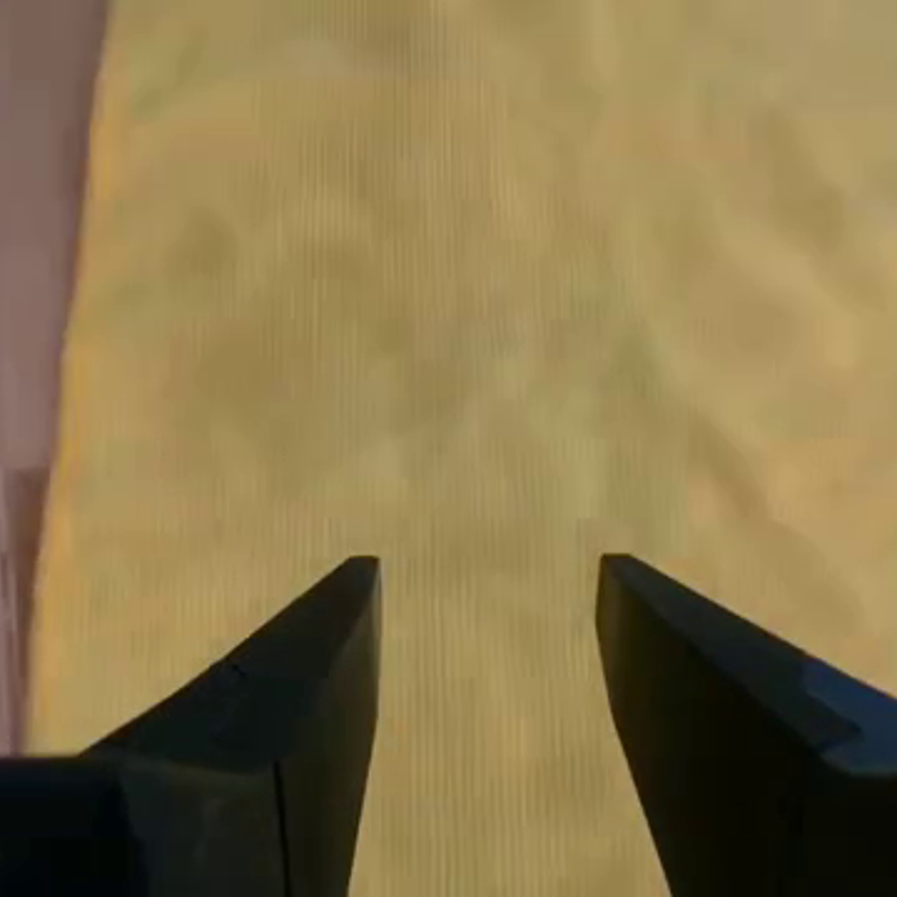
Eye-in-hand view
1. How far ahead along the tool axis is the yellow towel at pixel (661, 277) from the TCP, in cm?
13.0 centimeters
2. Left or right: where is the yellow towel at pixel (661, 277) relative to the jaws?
right
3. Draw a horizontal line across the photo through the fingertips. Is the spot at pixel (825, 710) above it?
no
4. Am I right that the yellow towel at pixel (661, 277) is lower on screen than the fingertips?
no
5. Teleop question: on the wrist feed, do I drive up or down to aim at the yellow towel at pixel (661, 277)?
up
